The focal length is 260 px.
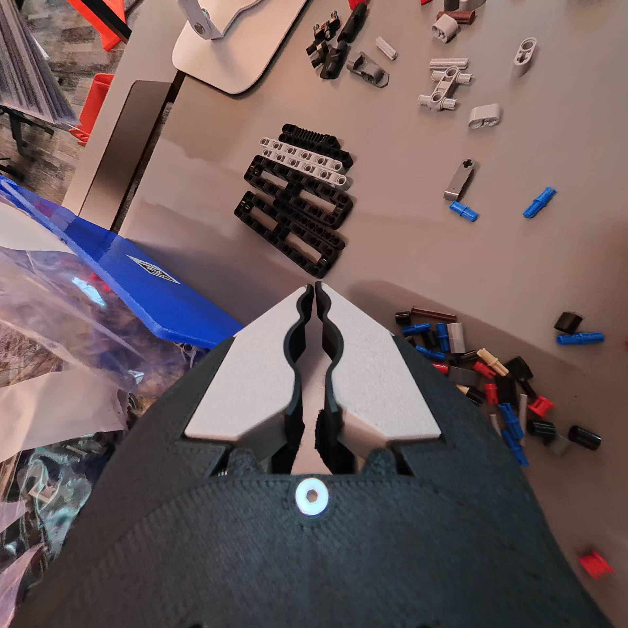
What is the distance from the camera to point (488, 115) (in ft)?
0.488

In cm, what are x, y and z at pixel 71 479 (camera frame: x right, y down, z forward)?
(-12.5, 8.5, 13.6)

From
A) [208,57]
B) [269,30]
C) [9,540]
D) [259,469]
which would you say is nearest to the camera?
[259,469]

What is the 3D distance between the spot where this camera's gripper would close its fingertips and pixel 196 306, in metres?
0.083

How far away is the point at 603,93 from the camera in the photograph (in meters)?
0.133

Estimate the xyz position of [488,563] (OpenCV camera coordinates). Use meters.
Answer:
(0.028, 0.039, 0.041)

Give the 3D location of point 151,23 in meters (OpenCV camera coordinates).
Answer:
(-0.218, -0.390, 0.353)

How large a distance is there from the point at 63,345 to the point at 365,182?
0.640 ft

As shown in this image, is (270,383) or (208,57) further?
(208,57)

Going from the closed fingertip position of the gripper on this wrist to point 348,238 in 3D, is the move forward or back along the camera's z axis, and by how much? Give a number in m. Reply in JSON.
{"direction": "forward", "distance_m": 0.032}

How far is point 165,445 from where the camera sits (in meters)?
0.061

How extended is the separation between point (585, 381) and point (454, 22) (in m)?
0.221

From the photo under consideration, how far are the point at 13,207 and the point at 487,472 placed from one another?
229 mm

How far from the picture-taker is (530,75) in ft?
0.488

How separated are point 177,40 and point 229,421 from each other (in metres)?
0.462

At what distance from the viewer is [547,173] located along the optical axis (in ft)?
0.455

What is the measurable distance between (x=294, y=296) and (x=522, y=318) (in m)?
0.117

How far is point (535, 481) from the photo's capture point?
124 mm

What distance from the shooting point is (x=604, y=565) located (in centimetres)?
10.9

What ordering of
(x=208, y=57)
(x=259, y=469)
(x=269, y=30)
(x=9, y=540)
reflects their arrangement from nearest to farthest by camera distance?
1. (x=259, y=469)
2. (x=9, y=540)
3. (x=269, y=30)
4. (x=208, y=57)

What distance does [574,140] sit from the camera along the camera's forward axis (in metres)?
0.136

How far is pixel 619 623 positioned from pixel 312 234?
0.772ft

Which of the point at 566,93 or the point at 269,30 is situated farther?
the point at 269,30

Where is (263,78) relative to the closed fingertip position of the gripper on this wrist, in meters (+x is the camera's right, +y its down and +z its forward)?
(-0.047, -0.202, 0.092)

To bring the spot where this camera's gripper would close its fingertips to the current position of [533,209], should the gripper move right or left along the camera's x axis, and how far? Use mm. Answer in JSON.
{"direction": "right", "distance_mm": 113}

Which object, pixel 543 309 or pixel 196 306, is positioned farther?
pixel 196 306

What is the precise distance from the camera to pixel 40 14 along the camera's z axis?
10.209ft
